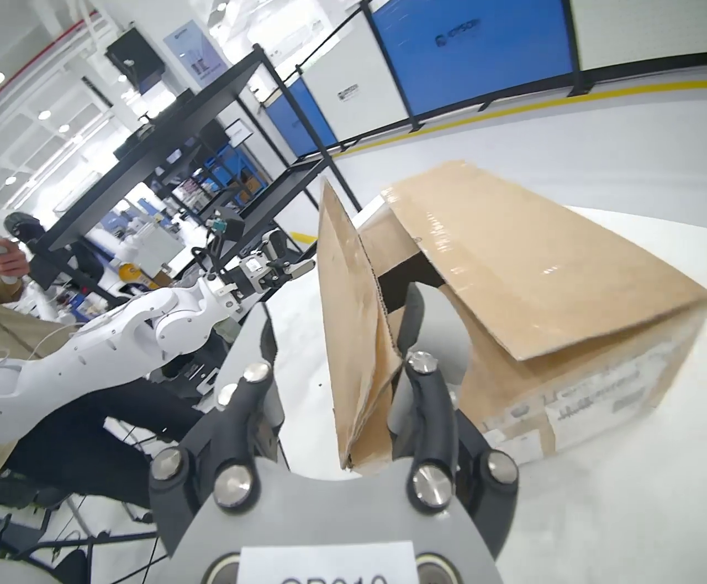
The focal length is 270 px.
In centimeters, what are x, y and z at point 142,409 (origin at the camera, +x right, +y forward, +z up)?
(-56.1, 73.6, -31.4)

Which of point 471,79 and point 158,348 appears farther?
point 471,79

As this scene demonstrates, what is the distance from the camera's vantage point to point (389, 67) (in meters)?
2.396

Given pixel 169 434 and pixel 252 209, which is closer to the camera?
pixel 169 434

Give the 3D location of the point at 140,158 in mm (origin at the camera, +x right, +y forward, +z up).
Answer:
(-523, 654, 356)

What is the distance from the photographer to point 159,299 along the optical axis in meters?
0.396

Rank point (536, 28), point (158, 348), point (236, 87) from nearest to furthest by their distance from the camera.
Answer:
1. point (158, 348)
2. point (236, 87)
3. point (536, 28)

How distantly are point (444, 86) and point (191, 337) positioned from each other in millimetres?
2898

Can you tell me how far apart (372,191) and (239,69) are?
5.750 ft

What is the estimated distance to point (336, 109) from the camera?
10.731 ft

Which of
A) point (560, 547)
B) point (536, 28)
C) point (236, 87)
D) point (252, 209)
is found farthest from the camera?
point (536, 28)

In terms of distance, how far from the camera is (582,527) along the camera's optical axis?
20.0 cm

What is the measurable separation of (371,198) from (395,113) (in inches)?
52.12

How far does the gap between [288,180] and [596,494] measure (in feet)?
3.704

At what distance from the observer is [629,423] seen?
0.723 ft

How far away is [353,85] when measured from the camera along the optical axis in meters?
2.826

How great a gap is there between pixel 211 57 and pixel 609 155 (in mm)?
4179

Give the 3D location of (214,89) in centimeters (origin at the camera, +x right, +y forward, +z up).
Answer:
(-34.8, 68.1, 56.3)

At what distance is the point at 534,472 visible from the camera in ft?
0.791

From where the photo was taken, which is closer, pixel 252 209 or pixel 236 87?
pixel 236 87

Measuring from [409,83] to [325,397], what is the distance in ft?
10.017

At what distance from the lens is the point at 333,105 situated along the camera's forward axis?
3235mm

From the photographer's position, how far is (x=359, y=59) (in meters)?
2.516
